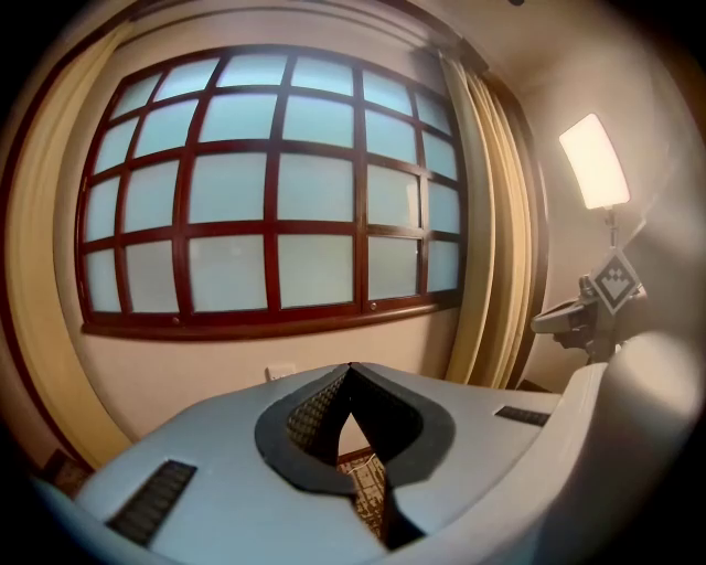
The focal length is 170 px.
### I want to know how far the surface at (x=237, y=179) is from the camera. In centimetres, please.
38.9 centimetres

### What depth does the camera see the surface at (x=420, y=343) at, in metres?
0.685 metres

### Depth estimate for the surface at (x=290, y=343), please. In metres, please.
0.484 metres

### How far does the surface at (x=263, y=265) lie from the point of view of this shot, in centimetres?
44.7 centimetres

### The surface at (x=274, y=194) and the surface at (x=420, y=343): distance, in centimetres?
79.6 centimetres

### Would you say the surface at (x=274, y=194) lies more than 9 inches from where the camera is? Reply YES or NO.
YES

